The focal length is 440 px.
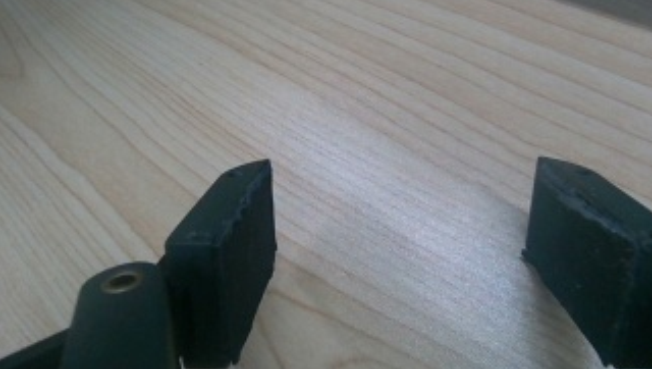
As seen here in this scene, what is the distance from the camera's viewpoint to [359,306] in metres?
0.107

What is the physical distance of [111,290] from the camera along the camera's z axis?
6.7cm

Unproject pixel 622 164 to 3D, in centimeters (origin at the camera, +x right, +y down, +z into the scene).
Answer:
(7.7, -0.5, 10.8)

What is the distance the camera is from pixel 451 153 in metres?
0.121

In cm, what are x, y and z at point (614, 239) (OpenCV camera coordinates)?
(4.3, 0.8, 6.2)

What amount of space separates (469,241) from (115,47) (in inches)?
6.15

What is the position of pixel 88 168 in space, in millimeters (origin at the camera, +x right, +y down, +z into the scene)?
(-77, -6, 151)

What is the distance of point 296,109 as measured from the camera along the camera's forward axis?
0.469ft

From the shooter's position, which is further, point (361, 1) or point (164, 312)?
point (361, 1)

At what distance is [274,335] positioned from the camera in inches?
4.28

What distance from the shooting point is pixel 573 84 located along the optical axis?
0.122 meters

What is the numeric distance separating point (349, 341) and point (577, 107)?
89mm

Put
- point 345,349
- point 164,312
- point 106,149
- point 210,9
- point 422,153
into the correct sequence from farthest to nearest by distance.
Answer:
point 210,9
point 106,149
point 422,153
point 345,349
point 164,312

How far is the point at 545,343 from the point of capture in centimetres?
9.3

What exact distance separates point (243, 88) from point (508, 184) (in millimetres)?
92

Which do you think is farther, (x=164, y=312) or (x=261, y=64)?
(x=261, y=64)

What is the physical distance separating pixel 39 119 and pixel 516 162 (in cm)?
16.5

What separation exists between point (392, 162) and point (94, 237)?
89 millimetres

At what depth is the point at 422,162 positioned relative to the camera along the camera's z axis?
4.81 inches

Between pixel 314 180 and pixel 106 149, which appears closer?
pixel 314 180

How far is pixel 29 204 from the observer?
0.487ft

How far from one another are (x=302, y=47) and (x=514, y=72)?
73mm

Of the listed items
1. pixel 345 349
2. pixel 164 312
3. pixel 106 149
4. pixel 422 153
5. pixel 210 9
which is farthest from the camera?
pixel 210 9
